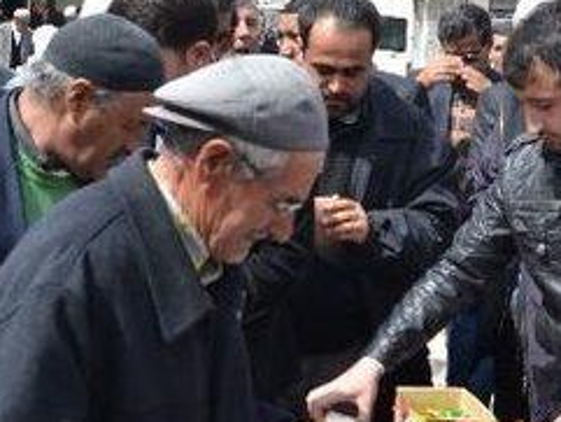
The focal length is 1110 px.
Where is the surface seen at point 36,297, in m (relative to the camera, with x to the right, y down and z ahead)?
(-0.36, 0.13, 1.62)

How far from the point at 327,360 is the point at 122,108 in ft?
4.29

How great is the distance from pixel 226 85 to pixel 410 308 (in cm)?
163

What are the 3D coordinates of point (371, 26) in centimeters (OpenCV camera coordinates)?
(29, -58, 360)

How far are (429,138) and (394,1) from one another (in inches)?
802

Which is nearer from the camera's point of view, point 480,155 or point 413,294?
point 413,294

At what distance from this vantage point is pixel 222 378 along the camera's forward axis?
6.05 ft

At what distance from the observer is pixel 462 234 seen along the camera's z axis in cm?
332

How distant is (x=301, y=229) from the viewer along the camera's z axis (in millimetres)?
3195

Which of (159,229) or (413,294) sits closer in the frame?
(159,229)

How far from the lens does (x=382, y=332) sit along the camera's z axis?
3166 mm

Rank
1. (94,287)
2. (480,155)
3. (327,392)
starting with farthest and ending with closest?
1. (480,155)
2. (327,392)
3. (94,287)

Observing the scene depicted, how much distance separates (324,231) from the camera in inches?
124

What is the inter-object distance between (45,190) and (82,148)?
0.14 m

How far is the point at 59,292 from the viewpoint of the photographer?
1617 mm

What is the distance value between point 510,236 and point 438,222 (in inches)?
12.9

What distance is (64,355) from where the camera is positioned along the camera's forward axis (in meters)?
1.60

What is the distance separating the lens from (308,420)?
123 inches

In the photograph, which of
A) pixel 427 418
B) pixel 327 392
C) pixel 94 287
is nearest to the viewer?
pixel 94 287

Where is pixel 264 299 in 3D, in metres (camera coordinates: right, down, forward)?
(-0.05, 0.26, 3.18)

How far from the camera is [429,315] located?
3185 millimetres

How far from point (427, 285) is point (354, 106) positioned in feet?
2.15

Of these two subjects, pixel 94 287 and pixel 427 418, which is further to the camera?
pixel 427 418
